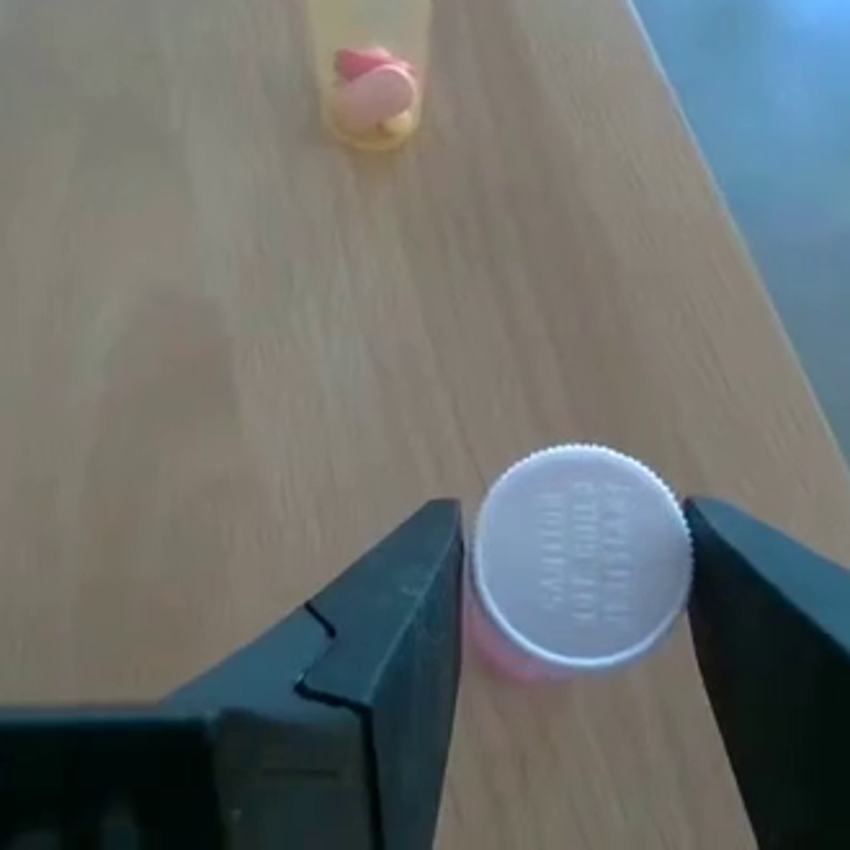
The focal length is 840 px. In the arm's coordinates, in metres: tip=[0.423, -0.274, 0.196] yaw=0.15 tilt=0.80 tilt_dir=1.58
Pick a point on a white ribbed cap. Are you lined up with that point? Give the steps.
White ribbed cap: at (573, 570)
Going straight down, the gripper lands at: (589, 532)
Error right in the picture ≈ -0.005 m
Error up in the picture ≈ -0.007 m
Picture right, in the arm's axes = (cos(yaw), sin(yaw)) = (cos(0.15), sin(0.15)) = (0.989, 0.149)
Picture up, in the arm's axes = (-sin(yaw), cos(yaw)) = (-0.149, 0.989)
Move = error right × picture right + error up × picture up = -0.005 × (0.989, 0.149) + (-0.007) × (-0.149, 0.989) = (-0.004, -0.008) m
Goal = tip + move = (0.423, -0.274) + (-0.004, -0.008) = (0.419, -0.282) m
Distance to move = √((-0.004)² + (-0.008)²) = 0.009 m
Lined up (within 0.02 m)? 0.009 < 0.02, so yes
